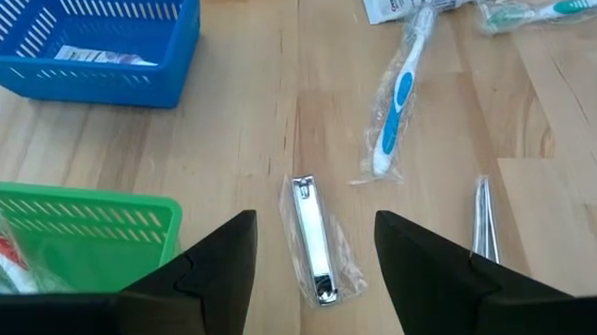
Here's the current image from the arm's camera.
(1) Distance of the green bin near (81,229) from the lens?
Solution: 7.6 inches
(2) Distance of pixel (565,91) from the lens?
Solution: 10.8 inches
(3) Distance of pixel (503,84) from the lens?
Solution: 10.9 inches
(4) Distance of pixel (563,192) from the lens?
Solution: 9.2 inches
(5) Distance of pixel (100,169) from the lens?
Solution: 9.3 inches
